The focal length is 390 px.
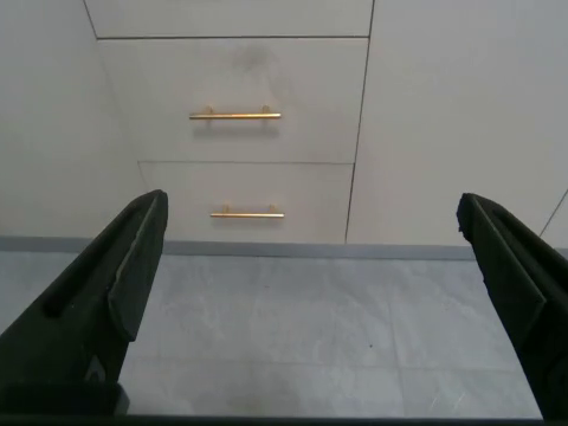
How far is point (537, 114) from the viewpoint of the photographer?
67.8 centimetres

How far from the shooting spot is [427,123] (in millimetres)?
696

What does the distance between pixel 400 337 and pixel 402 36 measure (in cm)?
58.8

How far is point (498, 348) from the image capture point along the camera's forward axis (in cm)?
80.1

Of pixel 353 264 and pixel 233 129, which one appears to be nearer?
pixel 233 129

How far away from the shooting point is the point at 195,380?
0.765 meters

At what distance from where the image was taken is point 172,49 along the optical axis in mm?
605

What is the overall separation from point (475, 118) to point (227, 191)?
492 mm

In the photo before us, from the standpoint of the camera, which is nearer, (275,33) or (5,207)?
(275,33)

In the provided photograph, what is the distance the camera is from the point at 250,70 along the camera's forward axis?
62.5cm

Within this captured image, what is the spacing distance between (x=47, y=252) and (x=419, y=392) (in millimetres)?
959

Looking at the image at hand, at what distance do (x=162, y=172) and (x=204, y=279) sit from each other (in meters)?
0.291

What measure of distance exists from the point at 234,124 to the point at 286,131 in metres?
0.095

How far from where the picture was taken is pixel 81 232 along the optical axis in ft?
3.069

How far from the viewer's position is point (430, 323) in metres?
0.844

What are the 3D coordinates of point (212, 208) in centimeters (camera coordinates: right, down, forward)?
(-15.7, -1.0, 85.1)

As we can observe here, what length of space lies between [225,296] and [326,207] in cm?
31.1

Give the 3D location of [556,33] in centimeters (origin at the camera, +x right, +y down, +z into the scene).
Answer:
(41.5, -27.3, 58.0)

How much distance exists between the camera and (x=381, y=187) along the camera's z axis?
31.64 inches

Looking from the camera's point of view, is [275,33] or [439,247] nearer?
[275,33]

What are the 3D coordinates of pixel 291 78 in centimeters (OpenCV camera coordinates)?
(1.3, -22.2, 63.6)
